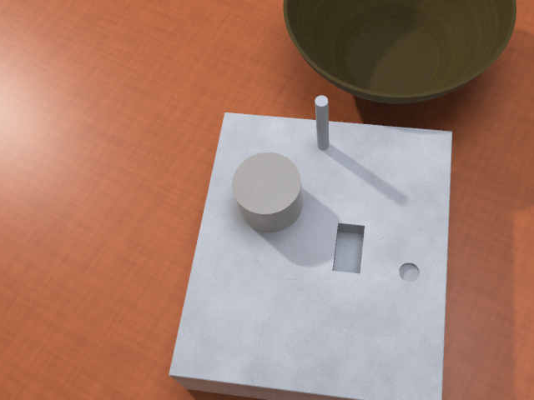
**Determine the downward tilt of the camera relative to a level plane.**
About 64 deg

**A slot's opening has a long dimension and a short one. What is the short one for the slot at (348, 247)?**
About 0.7 inches

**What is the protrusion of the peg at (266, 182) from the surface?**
About 1.2 inches

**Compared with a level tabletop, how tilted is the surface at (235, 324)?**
About 0 deg

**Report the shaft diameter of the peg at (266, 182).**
About 1.8 inches

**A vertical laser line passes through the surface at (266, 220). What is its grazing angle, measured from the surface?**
About 0 deg

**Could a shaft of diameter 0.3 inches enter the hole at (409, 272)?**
Yes

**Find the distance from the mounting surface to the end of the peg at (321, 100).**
About 2.2 inches

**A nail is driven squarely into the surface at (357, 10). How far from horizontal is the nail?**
About 40 deg

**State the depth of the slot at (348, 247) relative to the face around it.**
About 0.6 inches

